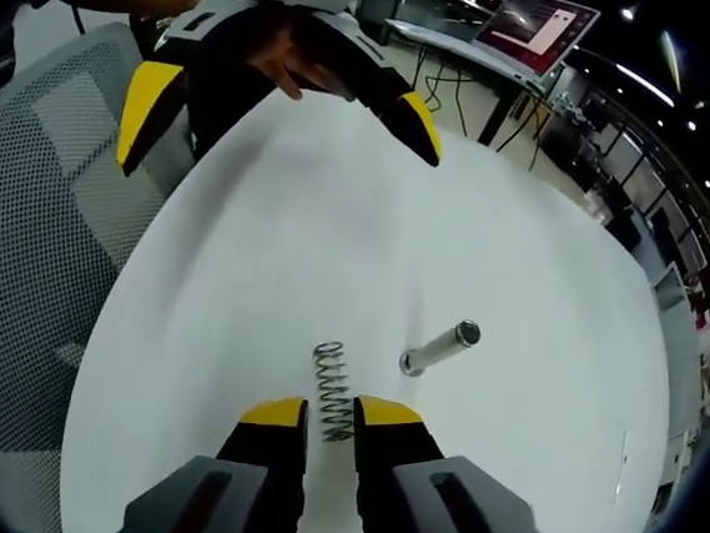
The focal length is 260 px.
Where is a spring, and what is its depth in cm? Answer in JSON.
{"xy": [330, 371], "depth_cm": 13.5}
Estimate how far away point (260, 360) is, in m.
0.132
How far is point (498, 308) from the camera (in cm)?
17.2
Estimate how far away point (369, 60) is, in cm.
11.5
